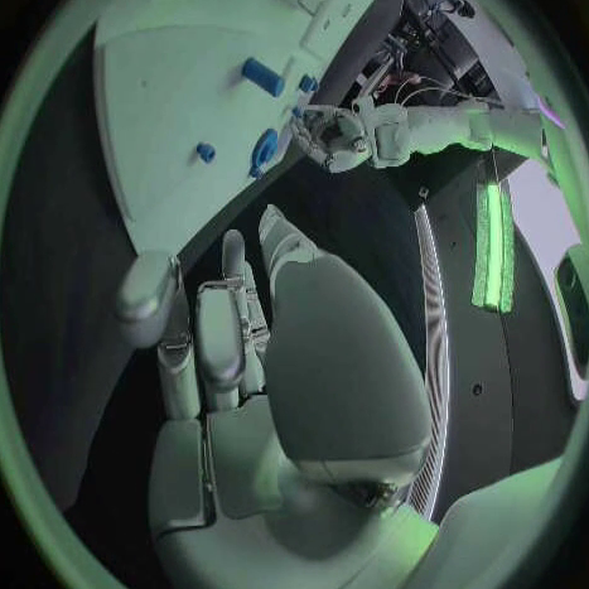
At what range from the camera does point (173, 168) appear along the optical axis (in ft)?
0.38

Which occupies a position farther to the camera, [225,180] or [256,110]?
[225,180]

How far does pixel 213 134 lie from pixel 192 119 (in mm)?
40

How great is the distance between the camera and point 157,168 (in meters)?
0.10

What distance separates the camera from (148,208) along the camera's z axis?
0.11 meters

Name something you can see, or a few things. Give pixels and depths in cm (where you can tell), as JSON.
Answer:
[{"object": "cylinder", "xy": [261, 76]}, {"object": "board", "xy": [159, 104]}, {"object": "small peg", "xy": [206, 153], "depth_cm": 12.5}]

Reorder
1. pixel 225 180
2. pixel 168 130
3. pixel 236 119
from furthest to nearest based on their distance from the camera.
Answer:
1. pixel 225 180
2. pixel 236 119
3. pixel 168 130

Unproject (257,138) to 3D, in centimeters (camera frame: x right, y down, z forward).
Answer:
(-5.8, -20.0, 22.3)

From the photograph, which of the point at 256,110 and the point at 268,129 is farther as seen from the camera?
the point at 268,129

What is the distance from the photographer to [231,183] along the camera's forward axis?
253mm

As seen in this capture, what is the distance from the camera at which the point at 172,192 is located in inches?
5.28

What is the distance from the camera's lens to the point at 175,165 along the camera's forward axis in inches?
4.56

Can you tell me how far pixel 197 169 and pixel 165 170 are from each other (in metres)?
0.05

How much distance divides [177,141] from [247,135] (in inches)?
4.94

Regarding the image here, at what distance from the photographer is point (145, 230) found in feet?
0.41

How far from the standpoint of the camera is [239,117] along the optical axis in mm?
149

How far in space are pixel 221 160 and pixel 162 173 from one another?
9.5 centimetres

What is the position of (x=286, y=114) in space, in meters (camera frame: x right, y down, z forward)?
(-0.013, -0.265, 0.244)
